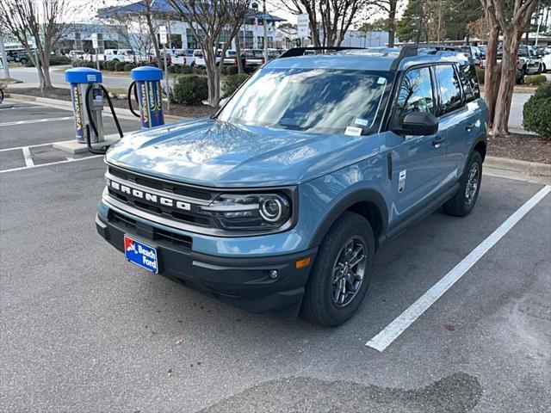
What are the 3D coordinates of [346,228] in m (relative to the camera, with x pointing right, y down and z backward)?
(0.47, 0.15, -3.14)

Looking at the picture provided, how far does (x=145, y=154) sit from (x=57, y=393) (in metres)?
1.58

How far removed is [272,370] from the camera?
2947mm

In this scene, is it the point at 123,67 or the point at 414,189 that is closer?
the point at 414,189

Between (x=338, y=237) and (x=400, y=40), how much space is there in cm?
7005

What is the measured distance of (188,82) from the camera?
13.9 metres

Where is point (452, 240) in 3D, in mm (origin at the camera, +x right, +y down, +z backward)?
(1874, 360, -5004)

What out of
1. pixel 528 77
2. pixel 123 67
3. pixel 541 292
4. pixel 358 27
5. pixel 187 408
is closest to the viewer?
pixel 187 408

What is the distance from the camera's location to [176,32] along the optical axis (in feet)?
164

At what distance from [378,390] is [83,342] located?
6.47ft

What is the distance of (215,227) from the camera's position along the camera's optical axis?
283cm

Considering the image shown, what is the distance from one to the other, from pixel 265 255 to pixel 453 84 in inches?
131

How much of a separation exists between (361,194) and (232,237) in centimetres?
99

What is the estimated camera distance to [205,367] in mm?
2971

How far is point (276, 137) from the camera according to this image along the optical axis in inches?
138

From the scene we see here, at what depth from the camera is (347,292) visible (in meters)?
3.44

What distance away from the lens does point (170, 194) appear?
297 cm

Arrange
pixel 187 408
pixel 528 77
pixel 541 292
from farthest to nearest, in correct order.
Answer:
1. pixel 528 77
2. pixel 541 292
3. pixel 187 408

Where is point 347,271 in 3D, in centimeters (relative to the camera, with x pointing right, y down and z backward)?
(51, 46, -337)

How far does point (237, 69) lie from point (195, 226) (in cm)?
3263

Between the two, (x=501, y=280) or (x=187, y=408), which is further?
(x=501, y=280)

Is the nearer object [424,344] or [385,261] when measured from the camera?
[424,344]

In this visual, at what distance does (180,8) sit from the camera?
41.5 ft
